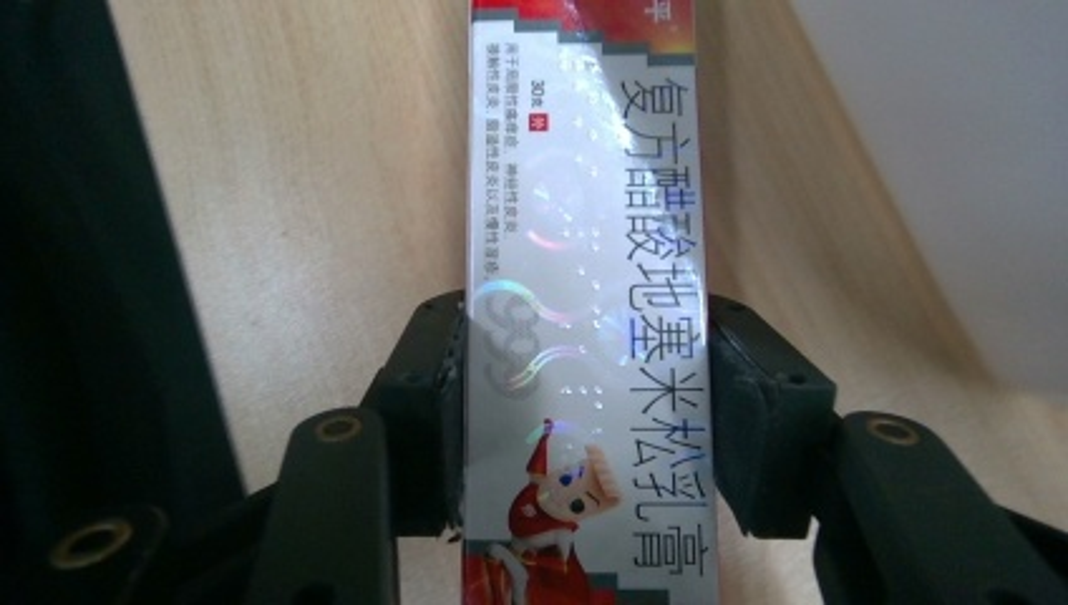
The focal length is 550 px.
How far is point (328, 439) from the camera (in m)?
0.066
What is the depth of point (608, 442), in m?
0.076
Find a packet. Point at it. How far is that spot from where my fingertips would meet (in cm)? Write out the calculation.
Where the fingertips would meet: at (575, 344), depth ≈ 11.2 cm
Packet: at (588, 487), depth ≈ 7.5 cm
Ahead = object depth - fingertip depth = 7.5 - 11.2 = -3.7 cm
Right of the fingertips ≈ -0.1 cm
Down from the fingertips ≈ 1.7 cm
Straight-line distance = sqrt(ahead^2 + right^2 + down^2) = sqrt((-3.7)^2 + (-0.1)^2 + 1.7^2) = 4.1 cm
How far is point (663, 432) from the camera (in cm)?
7.6
